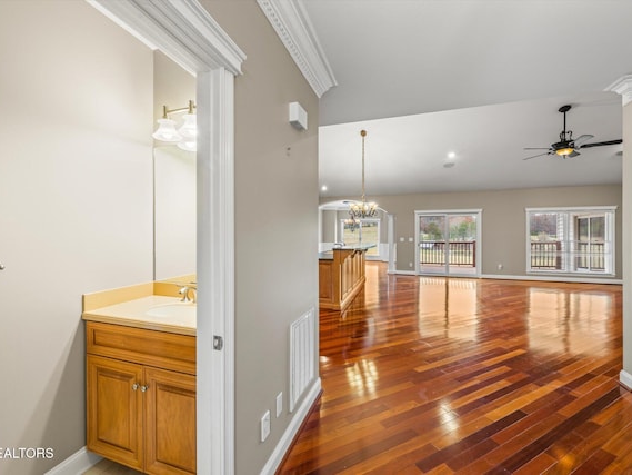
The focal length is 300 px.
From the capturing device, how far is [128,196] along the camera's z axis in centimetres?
202

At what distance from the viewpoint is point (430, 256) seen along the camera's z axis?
30.6 ft

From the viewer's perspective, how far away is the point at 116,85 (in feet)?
6.33

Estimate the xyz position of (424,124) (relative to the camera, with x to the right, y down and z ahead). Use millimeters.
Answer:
(2087, -2176, 5813)

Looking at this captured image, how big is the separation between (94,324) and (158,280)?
1.74ft

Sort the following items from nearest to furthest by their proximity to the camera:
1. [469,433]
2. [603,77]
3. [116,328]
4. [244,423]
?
[244,423], [116,328], [469,433], [603,77]

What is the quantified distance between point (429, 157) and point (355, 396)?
20.1 ft

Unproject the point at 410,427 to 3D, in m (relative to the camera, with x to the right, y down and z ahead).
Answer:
(0.65, 1.32, 2.10)

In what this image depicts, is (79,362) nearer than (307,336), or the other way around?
(79,362)

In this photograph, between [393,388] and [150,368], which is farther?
[393,388]

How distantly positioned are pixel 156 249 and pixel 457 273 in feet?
28.6

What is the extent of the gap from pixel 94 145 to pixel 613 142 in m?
6.68

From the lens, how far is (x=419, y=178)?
827 cm

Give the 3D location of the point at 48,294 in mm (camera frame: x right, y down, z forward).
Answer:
(-1449, 306, 1591)

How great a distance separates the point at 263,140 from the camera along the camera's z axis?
1.55m

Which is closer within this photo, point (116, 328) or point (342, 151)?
point (116, 328)

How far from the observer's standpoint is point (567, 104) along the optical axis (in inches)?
188

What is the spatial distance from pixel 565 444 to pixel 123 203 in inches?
129

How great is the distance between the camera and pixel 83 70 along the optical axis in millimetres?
1753

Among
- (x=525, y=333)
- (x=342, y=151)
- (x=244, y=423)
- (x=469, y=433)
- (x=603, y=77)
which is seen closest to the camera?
(x=244, y=423)

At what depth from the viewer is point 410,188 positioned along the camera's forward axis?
898cm

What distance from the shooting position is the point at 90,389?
1728 millimetres

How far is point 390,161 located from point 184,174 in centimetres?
609
